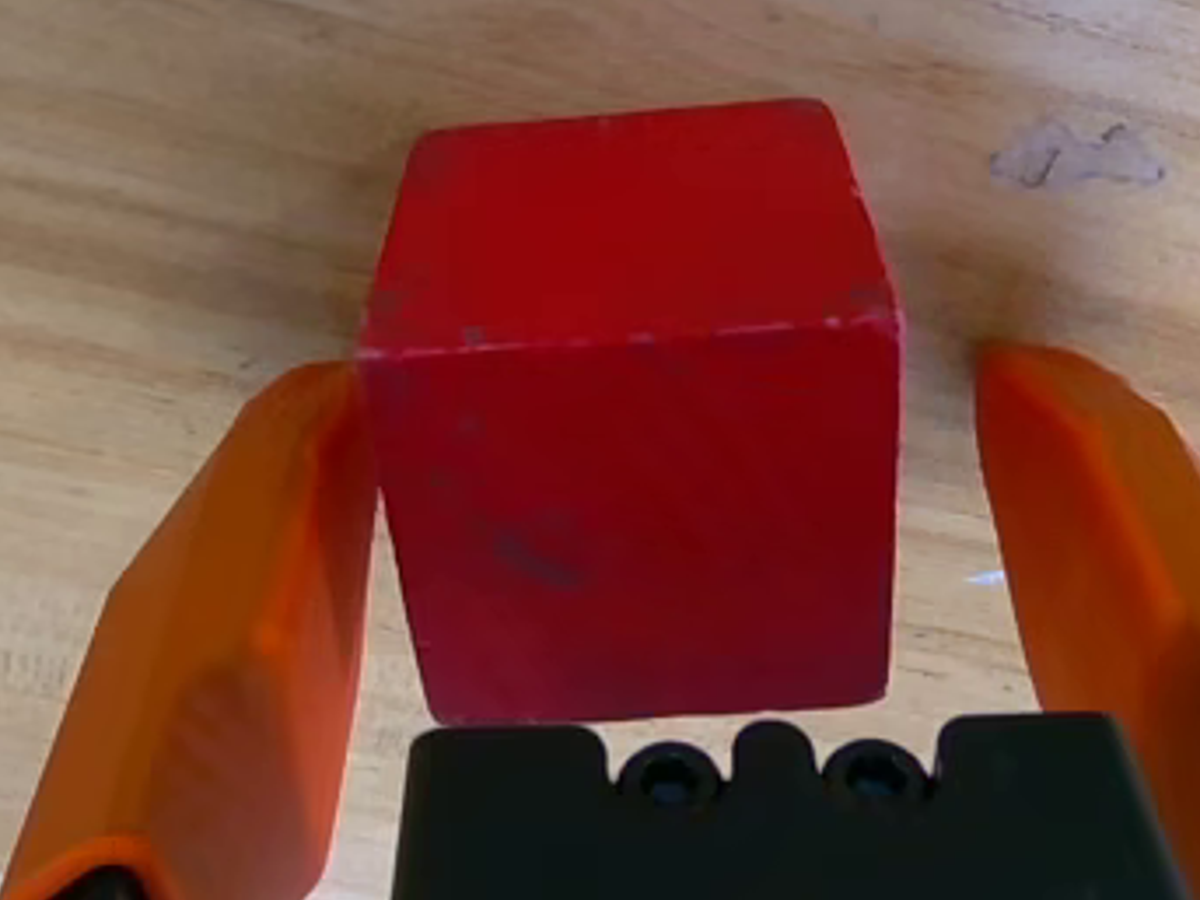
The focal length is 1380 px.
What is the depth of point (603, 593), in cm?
11.0
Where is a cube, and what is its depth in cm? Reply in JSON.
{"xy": [634, 407], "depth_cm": 10.0}
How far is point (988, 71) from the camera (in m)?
0.130
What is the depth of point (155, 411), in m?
0.153
